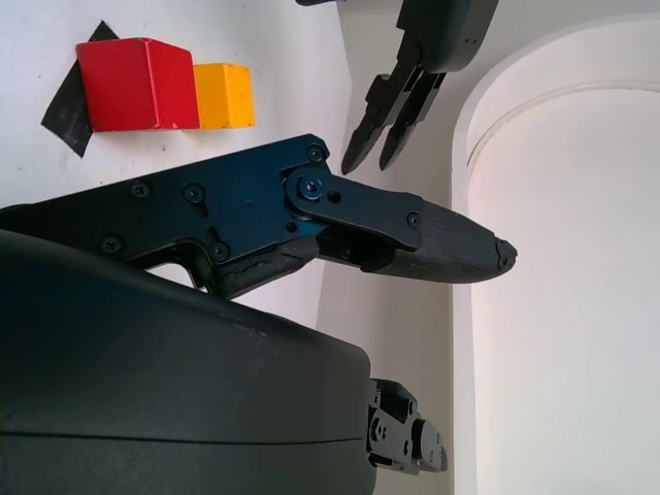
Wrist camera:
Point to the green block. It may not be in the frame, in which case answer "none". none
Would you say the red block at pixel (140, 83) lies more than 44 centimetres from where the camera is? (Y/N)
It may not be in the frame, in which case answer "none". N.
